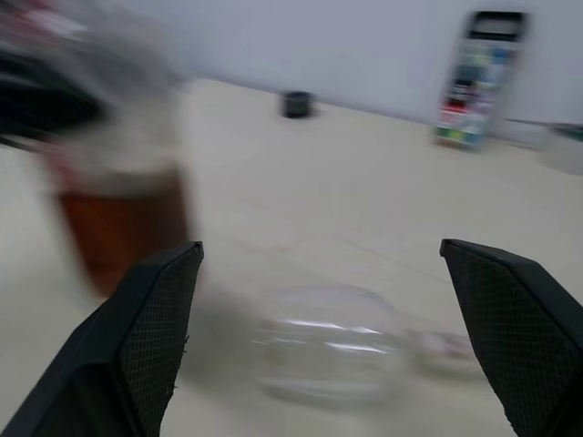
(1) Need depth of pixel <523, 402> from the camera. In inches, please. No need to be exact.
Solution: Around 3 inches.
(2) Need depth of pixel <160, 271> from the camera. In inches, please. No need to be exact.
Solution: Around 3 inches.
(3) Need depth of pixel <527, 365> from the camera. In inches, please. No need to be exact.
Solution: Around 3 inches.
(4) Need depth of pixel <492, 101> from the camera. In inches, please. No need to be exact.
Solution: Around 21 inches.
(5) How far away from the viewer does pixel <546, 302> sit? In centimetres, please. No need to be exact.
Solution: Around 7 centimetres.
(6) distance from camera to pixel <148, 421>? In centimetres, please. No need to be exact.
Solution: Around 7 centimetres.
